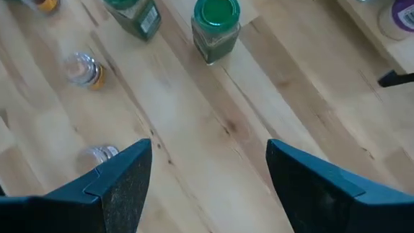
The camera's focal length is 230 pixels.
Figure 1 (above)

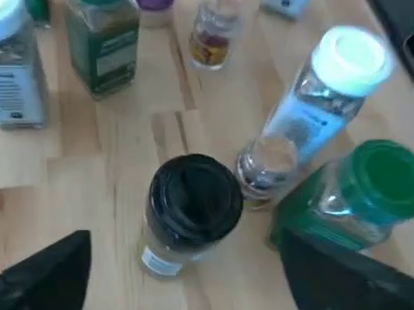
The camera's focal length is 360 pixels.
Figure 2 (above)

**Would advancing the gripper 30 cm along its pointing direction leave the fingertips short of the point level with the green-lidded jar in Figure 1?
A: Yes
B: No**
B

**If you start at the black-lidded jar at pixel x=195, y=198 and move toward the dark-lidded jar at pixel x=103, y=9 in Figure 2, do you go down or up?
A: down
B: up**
B

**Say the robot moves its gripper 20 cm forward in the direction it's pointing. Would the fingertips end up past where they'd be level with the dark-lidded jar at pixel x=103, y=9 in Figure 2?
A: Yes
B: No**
A

